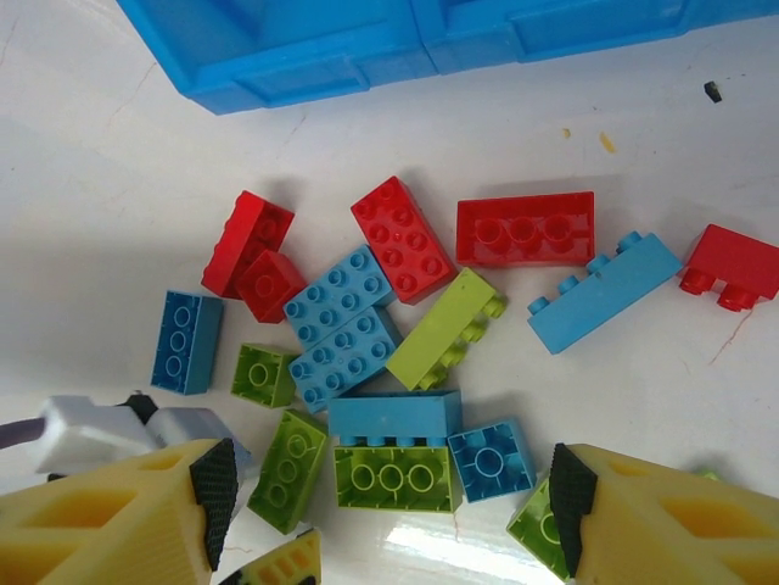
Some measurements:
With sorted(objs, key=lambda o: o.x), would the blue brick at (642,265) appear before or after a detection at the image's centre column?
After

Looking through the camera, which side of the light blue lego at (493,462) does the blue brick at (642,265) sit on, left or right?
Right

Treating the image as a 2D array with row 0 at the bottom, is the green brick at (433,347) in a higher-numbered row than the light blue lego at (493,462)?
Yes

Suppose the image is rotated 180 degrees. Which of the blue brick at (642,265) or the light blue lego at (493,462) would end up nearer the top edge?
The light blue lego

